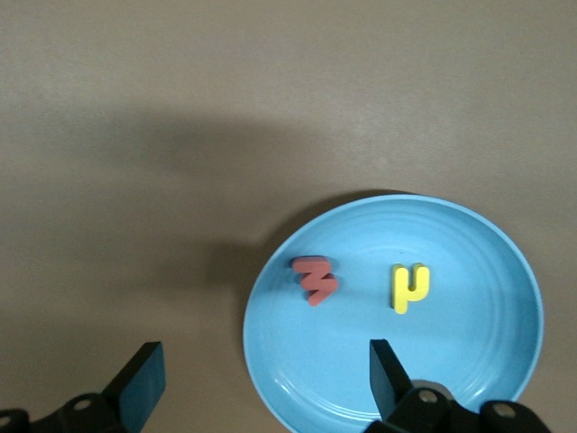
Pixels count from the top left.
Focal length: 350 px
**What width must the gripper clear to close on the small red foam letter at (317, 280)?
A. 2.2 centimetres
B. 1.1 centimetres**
A. 2.2 centimetres

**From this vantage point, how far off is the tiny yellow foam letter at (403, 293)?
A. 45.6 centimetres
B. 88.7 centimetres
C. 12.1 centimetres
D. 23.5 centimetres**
D. 23.5 centimetres

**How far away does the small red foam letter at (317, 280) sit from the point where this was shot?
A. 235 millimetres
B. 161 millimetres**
A. 235 millimetres

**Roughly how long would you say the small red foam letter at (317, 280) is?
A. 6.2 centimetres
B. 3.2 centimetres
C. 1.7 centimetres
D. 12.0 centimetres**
B. 3.2 centimetres

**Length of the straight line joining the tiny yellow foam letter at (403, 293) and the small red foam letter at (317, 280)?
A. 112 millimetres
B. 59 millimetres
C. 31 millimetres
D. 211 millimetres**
B. 59 millimetres

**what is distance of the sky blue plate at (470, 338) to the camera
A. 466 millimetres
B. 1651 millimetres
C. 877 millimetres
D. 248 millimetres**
D. 248 millimetres

